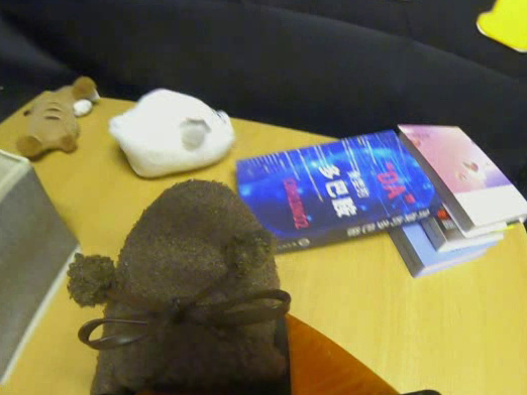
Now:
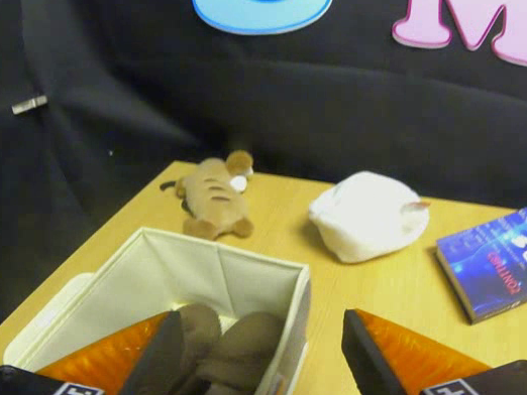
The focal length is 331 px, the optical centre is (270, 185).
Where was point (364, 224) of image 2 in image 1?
[149, 138]
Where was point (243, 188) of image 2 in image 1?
[86, 111]
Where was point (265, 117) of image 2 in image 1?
[115, 49]
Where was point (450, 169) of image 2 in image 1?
[295, 99]
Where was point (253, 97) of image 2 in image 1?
[105, 31]
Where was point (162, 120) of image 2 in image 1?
[45, 58]
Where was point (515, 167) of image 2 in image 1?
[377, 105]
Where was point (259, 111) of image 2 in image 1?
[110, 44]
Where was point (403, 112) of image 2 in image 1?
[239, 40]
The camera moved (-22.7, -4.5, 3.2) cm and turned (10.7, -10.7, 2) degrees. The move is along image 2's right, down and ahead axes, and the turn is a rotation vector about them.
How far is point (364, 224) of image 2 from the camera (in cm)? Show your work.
Same point in image 1: (149, 138)
Lens distortion: too large to triangulate
Depth ≈ 45.6 cm
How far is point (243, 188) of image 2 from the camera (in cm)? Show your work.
Same point in image 1: (86, 111)
Lens distortion: too large to triangulate
Depth ≈ 69.0 cm
